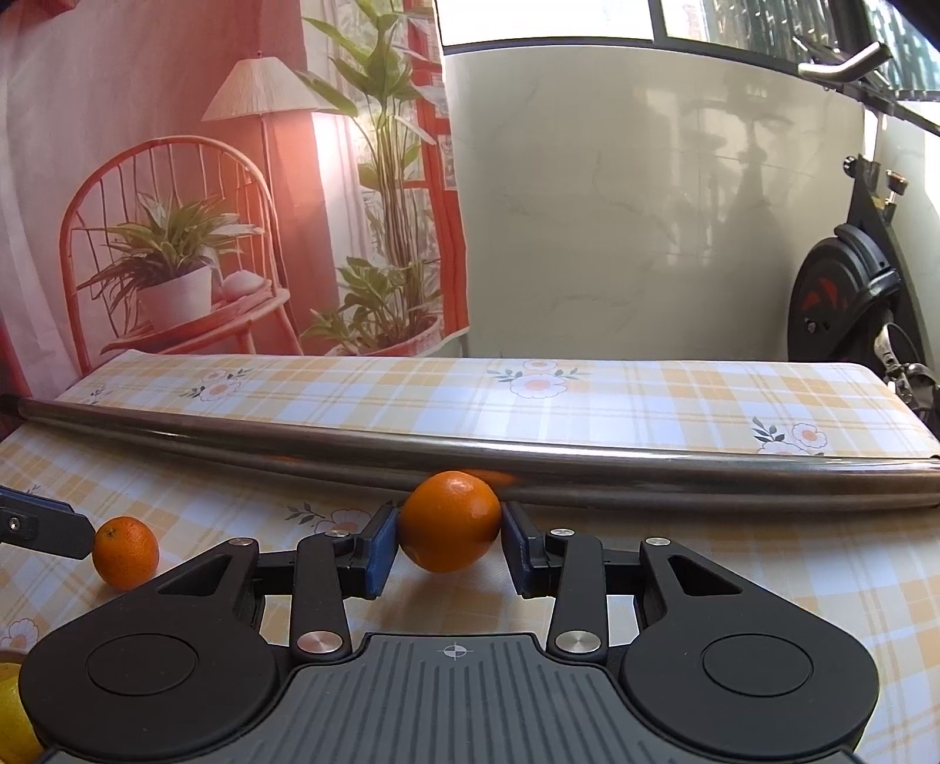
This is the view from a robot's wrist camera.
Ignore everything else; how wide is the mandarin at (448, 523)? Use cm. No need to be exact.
~4 centimeters.
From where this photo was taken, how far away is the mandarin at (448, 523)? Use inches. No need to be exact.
~5 inches.
